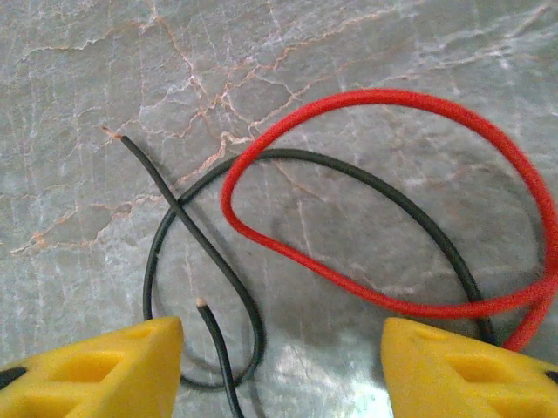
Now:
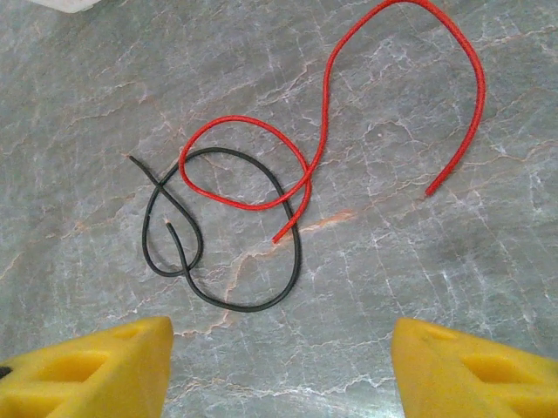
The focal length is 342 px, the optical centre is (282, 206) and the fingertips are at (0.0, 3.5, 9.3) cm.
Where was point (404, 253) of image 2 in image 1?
out of view
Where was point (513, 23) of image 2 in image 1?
out of view
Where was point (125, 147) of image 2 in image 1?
[114, 115]
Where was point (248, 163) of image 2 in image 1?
[382, 199]
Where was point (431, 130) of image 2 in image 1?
out of view
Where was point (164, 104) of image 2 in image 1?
[191, 38]
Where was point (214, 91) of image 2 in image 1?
[306, 20]
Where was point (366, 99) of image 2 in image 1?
out of view
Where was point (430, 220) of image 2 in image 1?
out of view
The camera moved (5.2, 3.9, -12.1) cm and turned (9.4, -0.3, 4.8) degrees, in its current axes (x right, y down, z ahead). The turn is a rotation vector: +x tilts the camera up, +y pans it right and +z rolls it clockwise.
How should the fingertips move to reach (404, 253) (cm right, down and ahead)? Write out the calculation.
In image 1: out of view, so can't triangulate
Depth ≈ 17.0 cm
Right of the camera = (x - centre x) * depth / focal length = (404 - 282) * 17.0 / 342 = 6.1 cm
Down from the camera = (y - centre y) * depth / focal length = (253 - 206) * 17.0 / 342 = 2.3 cm
Offset = (right, down, depth) - fingertips = (6.1, 2.3, 17.0) - (0.0, 3.5, 9.3) = (6.1, -1.2, 7.7) cm
Between the fingers? no
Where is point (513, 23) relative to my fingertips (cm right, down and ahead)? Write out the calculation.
In image 1: out of view, so can't triangulate
Depth ≈ 16.1 cm
Right of the camera ≈ 11.0 cm
Down from the camera ≈ -8.7 cm
Offset = (right, down, depth) - fingertips = (11.0, -8.7, 16.1) - (0.0, 3.5, 9.3) = (11.0, -12.2, 6.8) cm
Between the fingers? no
